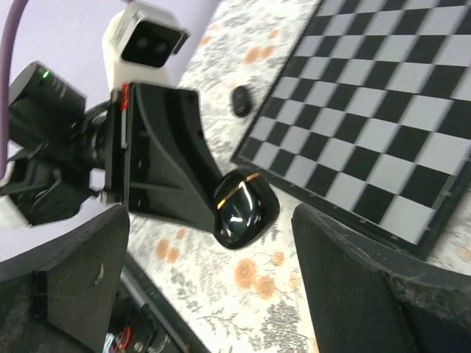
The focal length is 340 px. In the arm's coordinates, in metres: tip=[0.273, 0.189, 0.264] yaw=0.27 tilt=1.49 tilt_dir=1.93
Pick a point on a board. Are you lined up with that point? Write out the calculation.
Board: pixel (400, 84)
Where the gripper would land if lowered vertically: (418, 296)
Offset right in the picture ~ 0.049 m, ignoring height (the point only appears left of the landing spot because of the viewpoint)
Offset up in the picture ~ 0.218 m
Picture right, in the arm's axes = (cos(yaw), sin(yaw)) = (cos(0.27), sin(0.27)) = (0.964, 0.267)
Picture up, in the arm's axes = (-sin(yaw), cos(yaw)) = (-0.267, 0.964)
Move = offset right * picture right + offset up * picture up = 0.049 * (0.964, 0.267) + 0.218 * (-0.267, 0.964) = (-0.011, 0.223) m
New position = tip + move = (0.273, 0.189) + (-0.011, 0.223) = (0.262, 0.412) m
Distance to move = sqrt((-0.011)**2 + 0.223**2) = 0.223 m
Lined up (within 0.02 m)? 0.223 >= 0.02, so no
